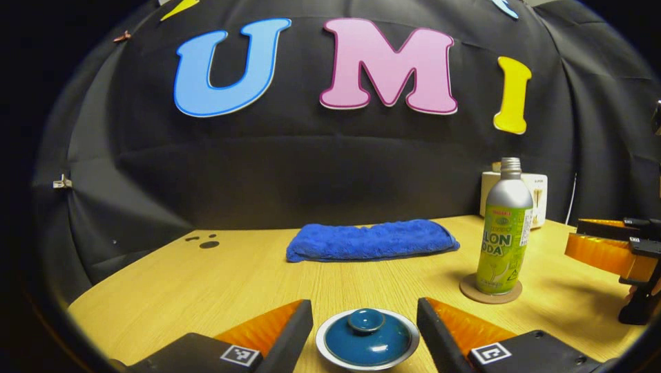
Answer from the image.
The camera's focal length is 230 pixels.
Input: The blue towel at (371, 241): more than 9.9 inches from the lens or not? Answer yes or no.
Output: yes
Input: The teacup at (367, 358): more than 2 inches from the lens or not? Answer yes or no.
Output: yes
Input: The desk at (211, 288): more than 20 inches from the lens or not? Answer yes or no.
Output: no
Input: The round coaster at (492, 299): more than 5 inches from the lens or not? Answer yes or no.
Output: yes
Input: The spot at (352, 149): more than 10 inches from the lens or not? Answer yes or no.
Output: yes
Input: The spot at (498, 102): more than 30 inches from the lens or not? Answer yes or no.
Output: no
